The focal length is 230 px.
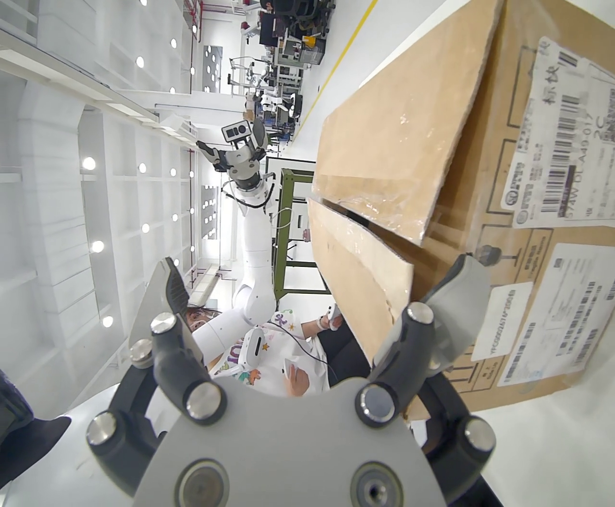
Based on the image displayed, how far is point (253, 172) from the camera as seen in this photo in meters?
0.516

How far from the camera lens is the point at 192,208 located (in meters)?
7.586

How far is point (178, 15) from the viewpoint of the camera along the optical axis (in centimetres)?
545.8

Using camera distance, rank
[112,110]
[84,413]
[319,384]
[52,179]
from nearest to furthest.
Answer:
1. [84,413]
2. [319,384]
3. [52,179]
4. [112,110]

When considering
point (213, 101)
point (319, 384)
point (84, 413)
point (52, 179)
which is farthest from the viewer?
point (213, 101)

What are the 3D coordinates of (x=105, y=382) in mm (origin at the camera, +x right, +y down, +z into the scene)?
(-4012, 2839, 4456)

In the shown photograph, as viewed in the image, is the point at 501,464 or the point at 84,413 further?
the point at 84,413

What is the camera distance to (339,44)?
290.2cm

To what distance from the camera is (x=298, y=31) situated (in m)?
3.476

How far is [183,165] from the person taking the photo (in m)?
7.292

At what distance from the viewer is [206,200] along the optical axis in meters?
7.548

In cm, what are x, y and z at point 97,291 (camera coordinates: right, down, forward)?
(-432.2, 98.9, 470.6)

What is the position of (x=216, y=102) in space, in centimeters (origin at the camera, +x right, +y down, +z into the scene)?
(-203.9, -349.9, 547.8)

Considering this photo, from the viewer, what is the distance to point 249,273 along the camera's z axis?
639 millimetres

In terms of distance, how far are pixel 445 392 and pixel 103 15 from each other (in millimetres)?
6740

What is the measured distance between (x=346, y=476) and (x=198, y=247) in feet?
27.164

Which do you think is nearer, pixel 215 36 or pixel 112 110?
pixel 112 110

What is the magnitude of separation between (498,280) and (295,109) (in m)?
5.930

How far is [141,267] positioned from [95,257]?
1.140 metres

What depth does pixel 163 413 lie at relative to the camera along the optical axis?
1.150ft

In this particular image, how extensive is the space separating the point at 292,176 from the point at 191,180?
25.217 feet

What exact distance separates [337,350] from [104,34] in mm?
6515
